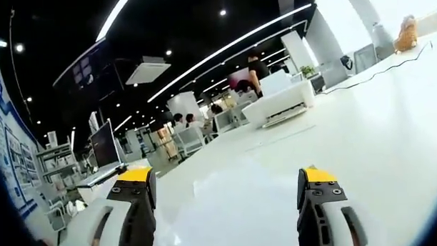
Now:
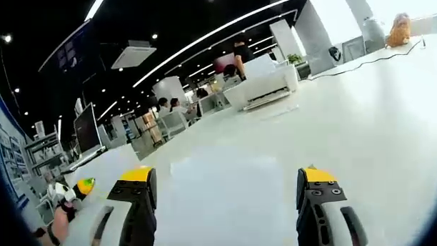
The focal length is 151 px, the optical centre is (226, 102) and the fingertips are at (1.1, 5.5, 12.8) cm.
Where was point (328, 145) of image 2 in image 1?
[345, 162]
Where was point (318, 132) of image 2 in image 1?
[336, 149]
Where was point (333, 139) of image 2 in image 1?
[350, 155]
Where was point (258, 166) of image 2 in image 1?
[272, 182]
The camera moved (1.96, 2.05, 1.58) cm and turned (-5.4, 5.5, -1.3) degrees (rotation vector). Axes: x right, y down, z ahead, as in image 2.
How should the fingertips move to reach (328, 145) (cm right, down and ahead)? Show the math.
Match in image 1: (345, 162)
Lens distortion: too large to triangulate
Depth by eye: about 21.2 cm
Right of the camera: about 18.1 cm
Down from the camera: about 7.6 cm
Offset = (right, down, depth) - fingertips = (18.1, 7.6, 21.2) - (1.1, 5.5, 12.8) = (17.0, 2.1, 8.4) cm
Between the fingers? no
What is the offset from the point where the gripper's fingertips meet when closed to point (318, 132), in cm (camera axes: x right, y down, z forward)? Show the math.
Match in image 1: (336, 149)
Lens distortion: too large to triangulate
Depth by eye: about 27.1 cm
Right of the camera: about 19.6 cm
Down from the camera: about 6.4 cm
Offset = (right, down, depth) - fingertips = (19.6, 6.4, 27.1) - (1.1, 5.5, 12.8) = (18.5, 0.9, 14.3) cm
Between the fingers? no
